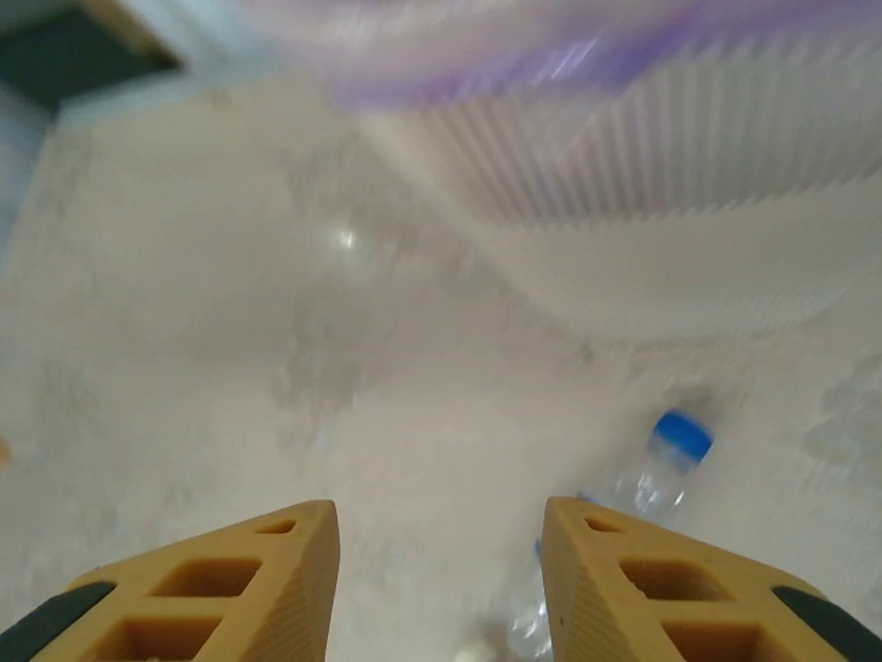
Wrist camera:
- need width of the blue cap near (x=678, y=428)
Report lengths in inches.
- ~0.8 inches
